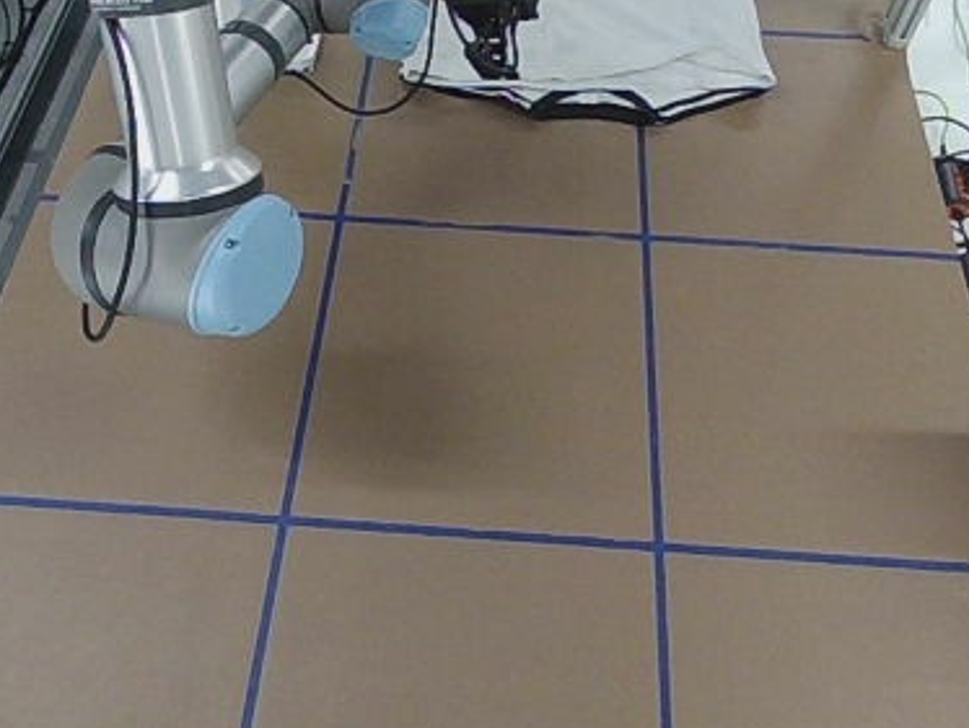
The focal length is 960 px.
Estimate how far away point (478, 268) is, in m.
1.210
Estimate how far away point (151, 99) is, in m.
0.701
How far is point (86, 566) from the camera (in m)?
0.997
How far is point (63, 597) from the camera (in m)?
0.976
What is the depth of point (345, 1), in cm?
102.2
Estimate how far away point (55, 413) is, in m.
1.094
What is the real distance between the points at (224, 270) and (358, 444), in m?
0.409
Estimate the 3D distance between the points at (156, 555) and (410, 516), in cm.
26.8
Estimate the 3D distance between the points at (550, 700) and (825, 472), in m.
0.391
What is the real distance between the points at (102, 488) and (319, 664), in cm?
31.0
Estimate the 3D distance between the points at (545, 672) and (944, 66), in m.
1.184
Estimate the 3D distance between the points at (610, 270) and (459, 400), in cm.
26.3
